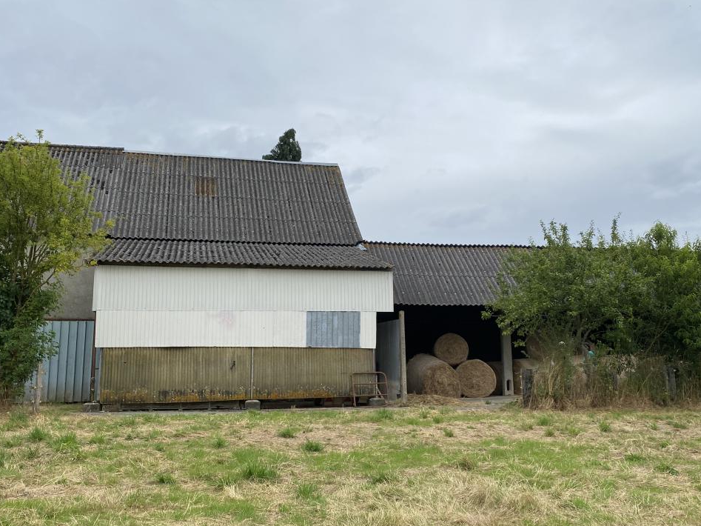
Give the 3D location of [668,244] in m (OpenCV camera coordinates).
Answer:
(7.55, -0.45, 16.34)

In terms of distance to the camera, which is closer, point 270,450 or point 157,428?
point 270,450

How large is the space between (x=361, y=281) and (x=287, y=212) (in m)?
5.68

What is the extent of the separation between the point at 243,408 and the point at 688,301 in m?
10.5

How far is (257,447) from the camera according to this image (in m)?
9.36

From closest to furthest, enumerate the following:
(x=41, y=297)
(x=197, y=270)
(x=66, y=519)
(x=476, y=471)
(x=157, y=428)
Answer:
(x=66, y=519) < (x=476, y=471) < (x=157, y=428) < (x=41, y=297) < (x=197, y=270)

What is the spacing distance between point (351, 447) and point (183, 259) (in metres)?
8.94

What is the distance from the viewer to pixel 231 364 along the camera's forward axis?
1675 centimetres

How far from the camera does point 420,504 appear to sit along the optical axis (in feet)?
19.6

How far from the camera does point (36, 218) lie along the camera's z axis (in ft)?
45.4

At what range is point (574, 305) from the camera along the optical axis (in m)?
15.0

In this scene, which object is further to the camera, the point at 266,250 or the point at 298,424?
the point at 266,250

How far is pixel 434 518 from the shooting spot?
556 cm

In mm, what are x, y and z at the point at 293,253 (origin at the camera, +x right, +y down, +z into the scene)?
(-1568, -252, 18968)

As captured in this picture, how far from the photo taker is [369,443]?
9861mm

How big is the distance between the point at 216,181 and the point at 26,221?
10312 mm

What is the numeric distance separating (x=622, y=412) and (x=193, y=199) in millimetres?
14518

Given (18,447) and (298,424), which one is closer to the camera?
(18,447)

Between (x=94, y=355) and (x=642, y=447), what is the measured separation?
12.6 metres

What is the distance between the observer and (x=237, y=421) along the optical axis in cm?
1258

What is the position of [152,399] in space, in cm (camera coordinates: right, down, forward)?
(-461, 319, 1606)

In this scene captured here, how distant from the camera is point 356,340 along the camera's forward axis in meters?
17.7

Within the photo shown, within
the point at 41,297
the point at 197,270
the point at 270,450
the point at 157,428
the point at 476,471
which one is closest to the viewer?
the point at 476,471
